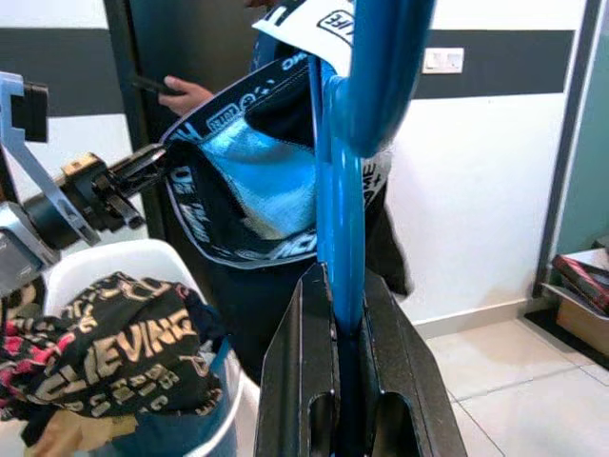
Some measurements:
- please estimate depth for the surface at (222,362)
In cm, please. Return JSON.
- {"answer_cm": 62.4}
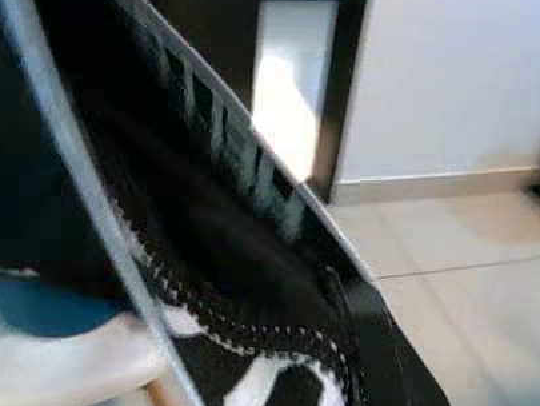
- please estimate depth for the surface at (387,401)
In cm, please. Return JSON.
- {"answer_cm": 6.6}
